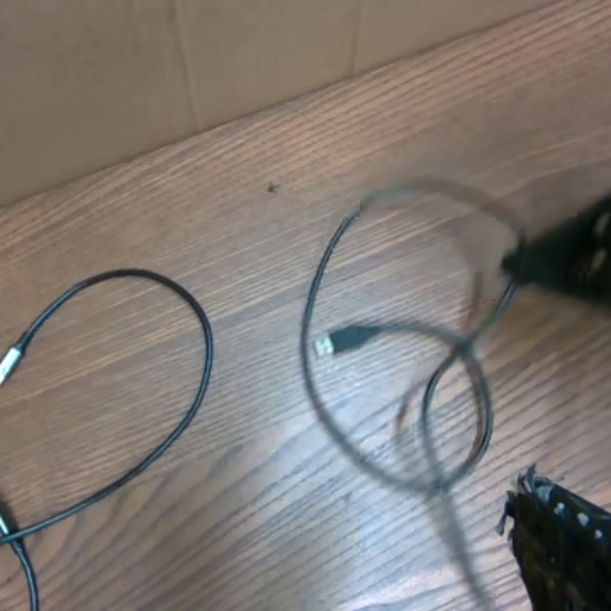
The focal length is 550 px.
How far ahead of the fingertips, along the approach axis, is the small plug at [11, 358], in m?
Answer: Around 0.282 m forward.
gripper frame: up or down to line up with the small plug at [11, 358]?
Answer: Move the gripper down.
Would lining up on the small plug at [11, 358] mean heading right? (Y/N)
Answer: N
